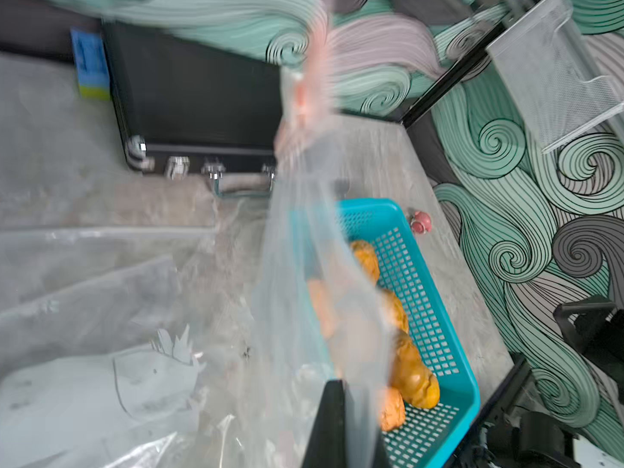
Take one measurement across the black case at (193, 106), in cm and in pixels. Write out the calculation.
True size: about 20.7 cm
Edges: (190, 41), (197, 173)
Apparent size = sqrt((197 - 190)^2 + (173 - 41)^2) = 132 px
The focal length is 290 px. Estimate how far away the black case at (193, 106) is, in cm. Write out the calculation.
Depth = focal length * true size / apparent size = 290 * 20.7 / 132 = 45.5 cm
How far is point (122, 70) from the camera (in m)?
0.376
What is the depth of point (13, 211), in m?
0.309
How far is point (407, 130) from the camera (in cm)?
95.1
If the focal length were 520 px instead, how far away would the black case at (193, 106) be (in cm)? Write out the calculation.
Depth = focal length * true size / apparent size = 520 * 20.7 / 132 = 81.5 cm
